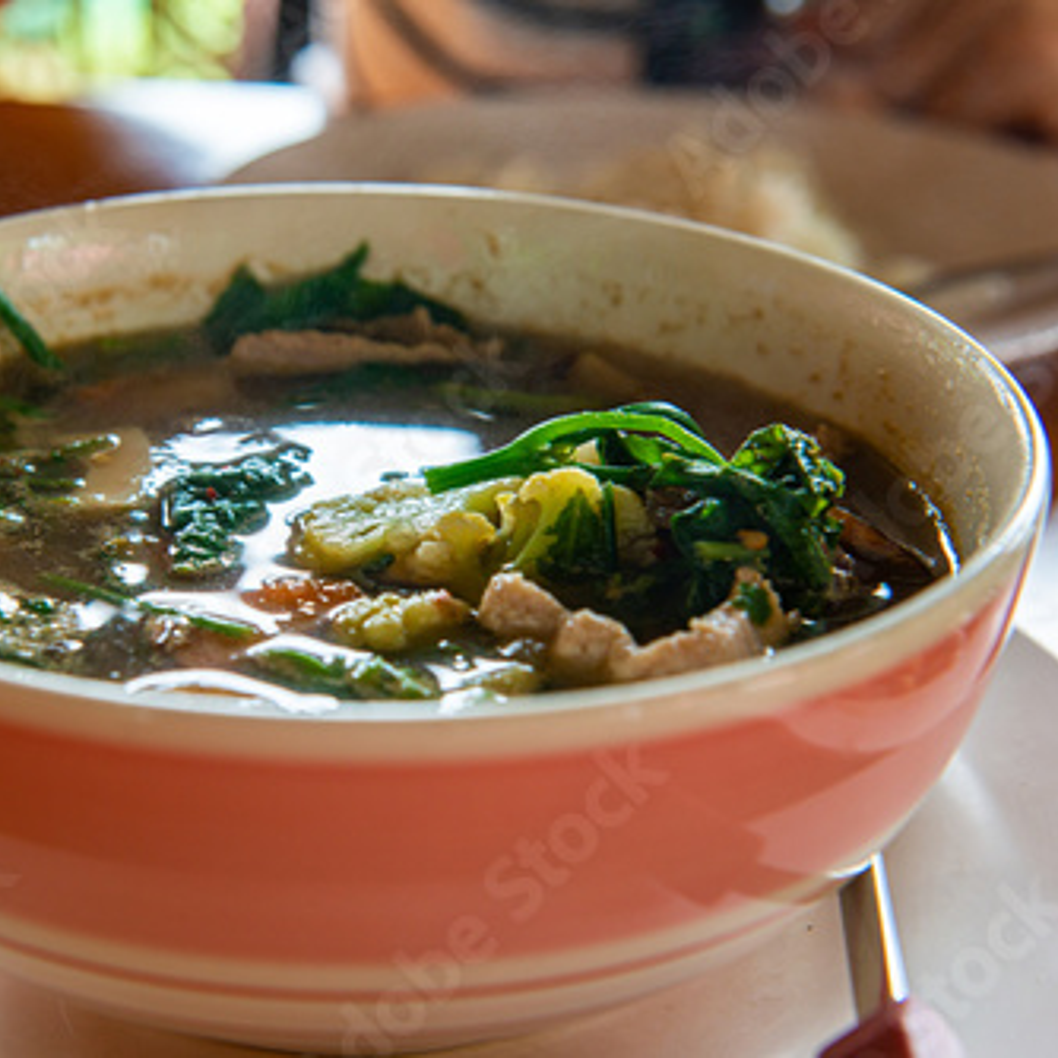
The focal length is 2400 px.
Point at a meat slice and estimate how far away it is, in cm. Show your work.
Location: (616, 644)
Edges: (479, 622), (787, 635)
Size in pixels = √((787 - 479)² + (635 - 622)²) = 308 px
Actual size ≈ 3.8 cm
Distance from the camera = focal length · actual size / size in pixels = 2400 · 3.8 / 308 = 29.6 cm
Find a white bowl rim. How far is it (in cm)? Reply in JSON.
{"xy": [394, 714], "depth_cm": 24.2}
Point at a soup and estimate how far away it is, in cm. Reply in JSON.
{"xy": [343, 505], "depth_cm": 34.8}
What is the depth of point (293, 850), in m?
0.244
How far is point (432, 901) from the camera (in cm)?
24.7
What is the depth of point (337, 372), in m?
0.410
